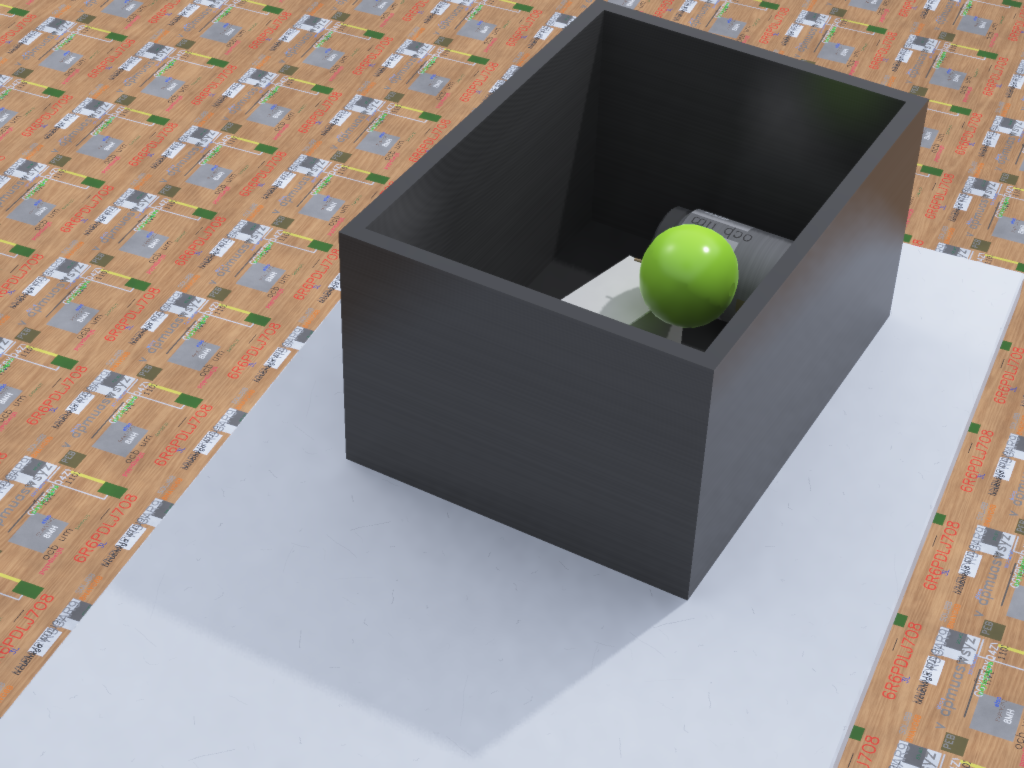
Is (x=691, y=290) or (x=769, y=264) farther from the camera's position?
(x=769, y=264)

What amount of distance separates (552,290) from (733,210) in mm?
172

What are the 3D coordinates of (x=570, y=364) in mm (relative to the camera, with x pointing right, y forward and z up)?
(41, 1451, 14)

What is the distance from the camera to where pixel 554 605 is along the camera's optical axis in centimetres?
151.9

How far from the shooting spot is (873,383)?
1.73m

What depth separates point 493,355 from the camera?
4.873 ft

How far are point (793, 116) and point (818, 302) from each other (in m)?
0.22

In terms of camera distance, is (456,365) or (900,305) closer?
(456,365)

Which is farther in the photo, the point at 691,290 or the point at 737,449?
the point at 691,290

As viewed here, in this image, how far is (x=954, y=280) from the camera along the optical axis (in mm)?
1839

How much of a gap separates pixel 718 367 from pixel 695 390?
0.080 ft

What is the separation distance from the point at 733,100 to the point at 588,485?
15.96 inches

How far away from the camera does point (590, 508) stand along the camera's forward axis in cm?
152.4

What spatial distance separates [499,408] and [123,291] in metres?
1.58

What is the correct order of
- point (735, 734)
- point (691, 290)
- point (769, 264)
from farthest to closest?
point (769, 264) → point (691, 290) → point (735, 734)

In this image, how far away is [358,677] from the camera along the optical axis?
1.46 m

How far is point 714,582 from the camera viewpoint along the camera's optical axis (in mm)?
1542

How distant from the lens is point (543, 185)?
5.788 feet

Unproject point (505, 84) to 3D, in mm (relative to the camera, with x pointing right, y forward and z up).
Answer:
(-5, 1655, 239)

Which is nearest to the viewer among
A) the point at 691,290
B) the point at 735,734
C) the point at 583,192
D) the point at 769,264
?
the point at 735,734

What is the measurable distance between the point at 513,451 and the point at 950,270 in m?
0.53

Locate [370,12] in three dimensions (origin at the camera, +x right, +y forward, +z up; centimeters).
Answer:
(-24.7, 361.4, 64.8)

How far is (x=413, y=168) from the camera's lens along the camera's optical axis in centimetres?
156.0
